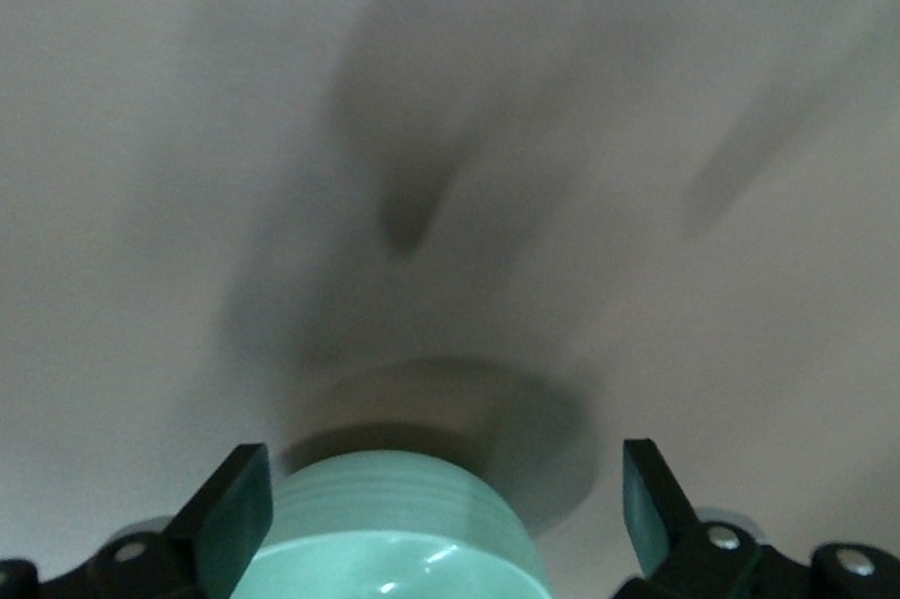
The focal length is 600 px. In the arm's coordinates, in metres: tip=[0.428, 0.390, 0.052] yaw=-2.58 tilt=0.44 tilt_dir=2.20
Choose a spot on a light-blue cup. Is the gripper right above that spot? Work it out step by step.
Light-blue cup: pixel (397, 525)
Spot straight below the gripper: (451, 314)
Gap right in the image ≈ -0.018 m
Gap up in the image ≈ -0.042 m
Image right, in the arm's axes = (cos(yaw), sin(yaw)) = (cos(-2.58), sin(-2.58)) = (-0.846, -0.533)
Image up, in the arm's axes = (-sin(yaw), cos(yaw)) = (0.533, -0.846)
Move = gap right · image right + gap up · image up = -0.018 · (-0.846, -0.533) + (-0.042) · (0.533, -0.846) = (-0.007, 0.045) m
Target = tip + move = (0.428, 0.390) + (-0.007, 0.045) = (0.421, 0.435) m
Length of the move = √((-0.007)² + 0.045²) = 0.046 m
Lined up (within 0.02 m)? 0.046 ≥ 0.02, so no
